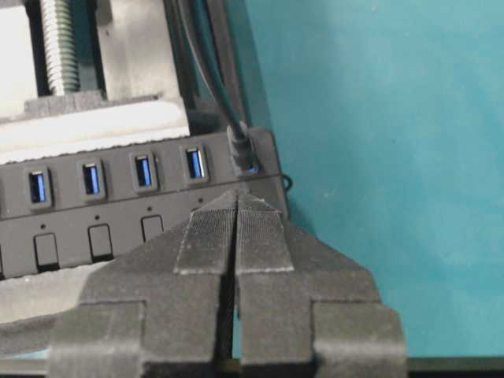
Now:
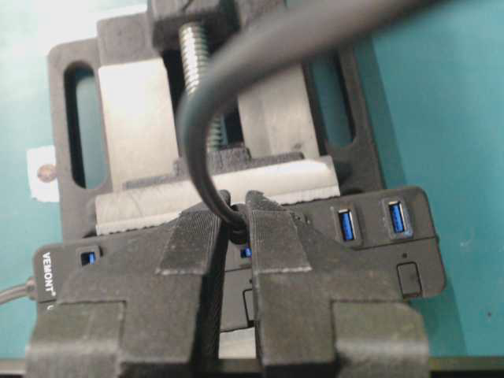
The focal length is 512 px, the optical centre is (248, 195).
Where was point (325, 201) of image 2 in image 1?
[174, 141]
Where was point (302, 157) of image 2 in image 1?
[156, 98]
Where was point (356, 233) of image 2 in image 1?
[204, 171]
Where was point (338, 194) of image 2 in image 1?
[187, 134]
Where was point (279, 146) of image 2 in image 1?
[141, 94]
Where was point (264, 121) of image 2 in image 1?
[127, 70]
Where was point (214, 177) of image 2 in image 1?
[64, 116]
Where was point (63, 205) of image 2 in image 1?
out of view
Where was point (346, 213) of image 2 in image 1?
[195, 152]
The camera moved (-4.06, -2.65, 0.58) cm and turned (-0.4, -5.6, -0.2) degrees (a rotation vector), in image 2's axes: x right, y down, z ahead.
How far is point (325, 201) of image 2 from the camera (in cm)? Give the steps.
Same point in image 1: (174, 141)
Lens distortion: small
Corrected for the turn = (174, 141) rotated by (0.4, 5.6, 0.2) degrees = (225, 138)
Shift in x = 225 - 325 = -100 px
Pixels from centre = 225 - 248 = -23 px
Depth = (focal length × move right - pixels from centre × move ahead) / shift = (512 × (-4.06) - (-23) × 0.58) / (-100) = (-2078.72 - (-13.34)) / (-100) = -2065.38 / (-100) = 20.7 cm
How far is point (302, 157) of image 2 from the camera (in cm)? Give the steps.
Same point in image 1: (156, 98)
Lens distortion: small
Corrected for the turn = (156, 98) rotated by (0.4, 5.6, 0.2) degrees = (207, 95)
Shift in x = 207 - 302 = -95 px
Pixels from centre = 207 - 248 = -41 px
Depth = (focal length × move right - pixels from centre × move ahead) / shift = (512 × (-4.06) - (-41) × 0.58) / (-95) = (-2078.72 - (-23.78)) / (-95) = -2054.94 / (-95) = 21.6 cm
